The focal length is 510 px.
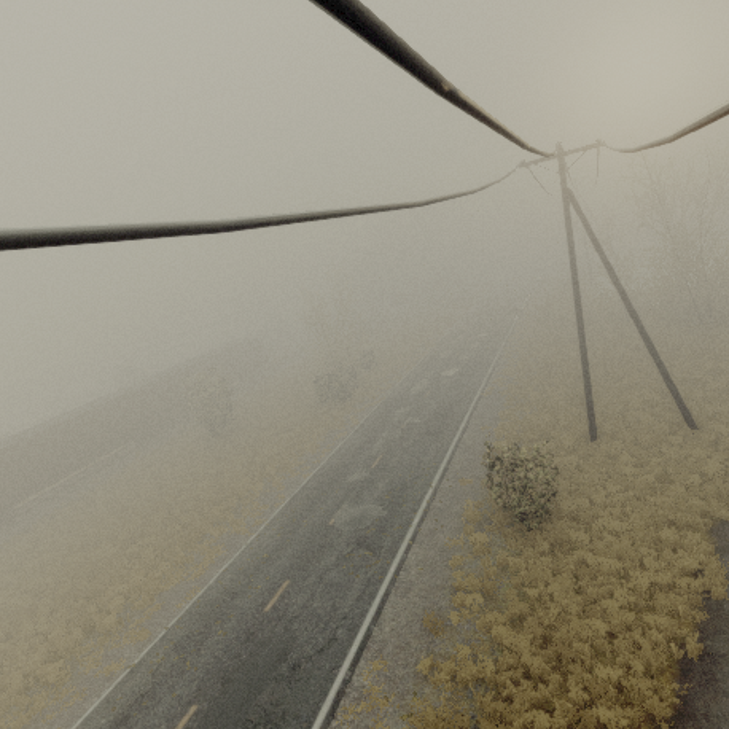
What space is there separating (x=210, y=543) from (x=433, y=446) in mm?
11736

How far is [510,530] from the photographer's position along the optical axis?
17.4 metres

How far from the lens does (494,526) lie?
60.3 feet

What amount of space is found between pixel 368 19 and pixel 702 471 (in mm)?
20991

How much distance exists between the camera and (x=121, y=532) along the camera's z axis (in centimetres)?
2621

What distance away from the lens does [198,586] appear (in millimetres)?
19437

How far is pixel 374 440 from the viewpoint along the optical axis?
2924 cm

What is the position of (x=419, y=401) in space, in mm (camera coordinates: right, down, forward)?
(3537, 2526, 33960)

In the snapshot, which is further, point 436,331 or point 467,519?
point 436,331

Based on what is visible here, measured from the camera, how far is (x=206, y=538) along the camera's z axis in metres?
23.3

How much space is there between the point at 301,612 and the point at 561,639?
7587mm

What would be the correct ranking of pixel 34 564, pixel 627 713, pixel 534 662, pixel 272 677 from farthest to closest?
pixel 34 564, pixel 272 677, pixel 534 662, pixel 627 713

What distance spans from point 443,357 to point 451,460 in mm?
21041

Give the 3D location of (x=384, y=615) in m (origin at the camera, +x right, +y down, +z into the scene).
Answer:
(0.55, 7.50, 15.22)

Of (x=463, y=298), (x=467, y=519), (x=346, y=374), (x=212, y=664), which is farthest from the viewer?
(x=463, y=298)

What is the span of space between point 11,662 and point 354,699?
1351cm

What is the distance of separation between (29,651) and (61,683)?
3182 mm

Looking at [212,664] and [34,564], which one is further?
[34,564]
